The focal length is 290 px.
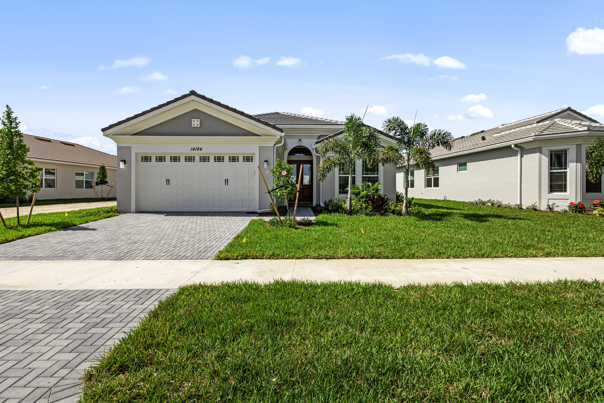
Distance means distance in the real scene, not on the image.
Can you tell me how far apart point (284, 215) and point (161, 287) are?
8.39 metres

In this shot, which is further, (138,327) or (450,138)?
(450,138)

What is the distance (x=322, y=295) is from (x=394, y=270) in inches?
71.9

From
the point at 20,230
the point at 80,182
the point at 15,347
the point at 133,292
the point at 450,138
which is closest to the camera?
the point at 15,347

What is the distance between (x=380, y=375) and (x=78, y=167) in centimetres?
2808

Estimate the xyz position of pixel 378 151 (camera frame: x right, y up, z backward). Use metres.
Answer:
(3.28, 2.14, -12.49)

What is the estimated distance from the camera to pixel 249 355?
8.18ft

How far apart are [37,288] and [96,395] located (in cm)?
326

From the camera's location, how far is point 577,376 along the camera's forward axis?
2.28 meters

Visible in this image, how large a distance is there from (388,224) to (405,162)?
14.4ft

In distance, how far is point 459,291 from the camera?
4.04m

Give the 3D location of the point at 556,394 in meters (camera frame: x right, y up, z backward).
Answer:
(1.82, -1.38, -2.09)

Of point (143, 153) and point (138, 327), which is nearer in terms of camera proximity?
point (138, 327)

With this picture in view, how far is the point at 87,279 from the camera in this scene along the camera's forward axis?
15.4ft

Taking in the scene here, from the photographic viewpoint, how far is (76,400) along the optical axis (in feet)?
6.88

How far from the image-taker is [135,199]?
1327cm

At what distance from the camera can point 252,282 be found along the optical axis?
174 inches

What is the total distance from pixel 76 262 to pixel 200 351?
463 centimetres

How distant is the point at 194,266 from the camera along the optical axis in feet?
17.9

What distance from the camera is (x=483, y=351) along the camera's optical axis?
2.61 m

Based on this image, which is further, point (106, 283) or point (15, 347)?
point (106, 283)

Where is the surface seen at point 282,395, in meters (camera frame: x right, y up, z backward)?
(-0.14, -1.38, -2.08)

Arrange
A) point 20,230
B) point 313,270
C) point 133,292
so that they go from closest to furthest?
point 133,292 < point 313,270 < point 20,230
